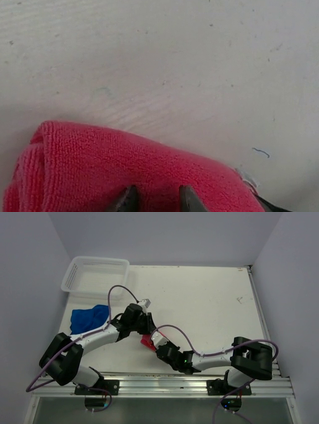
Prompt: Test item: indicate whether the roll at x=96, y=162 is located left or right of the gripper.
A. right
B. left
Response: B.

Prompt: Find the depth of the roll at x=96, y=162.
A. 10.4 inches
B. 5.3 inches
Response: B.

